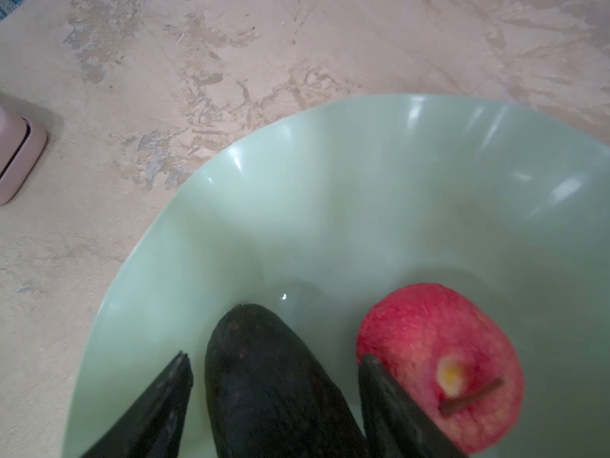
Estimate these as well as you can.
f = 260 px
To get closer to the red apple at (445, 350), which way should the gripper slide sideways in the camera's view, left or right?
Right

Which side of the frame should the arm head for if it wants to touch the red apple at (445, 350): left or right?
Right

